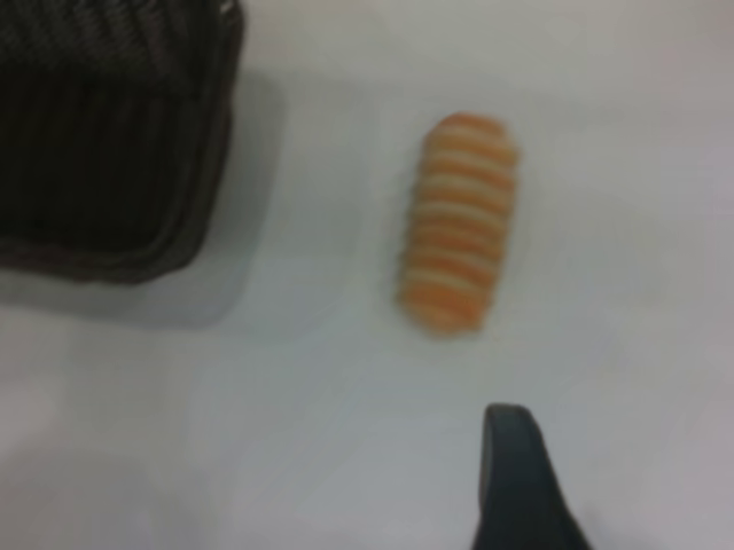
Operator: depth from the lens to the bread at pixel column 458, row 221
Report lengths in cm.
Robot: 40.8 cm.
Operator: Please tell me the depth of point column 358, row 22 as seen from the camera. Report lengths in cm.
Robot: 52.7 cm.
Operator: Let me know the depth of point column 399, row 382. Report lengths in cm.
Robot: 42.1 cm.
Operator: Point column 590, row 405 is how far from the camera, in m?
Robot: 0.406 m.
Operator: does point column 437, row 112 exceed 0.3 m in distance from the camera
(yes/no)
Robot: Yes.
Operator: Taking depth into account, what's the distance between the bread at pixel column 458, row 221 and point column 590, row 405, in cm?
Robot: 13.1 cm.
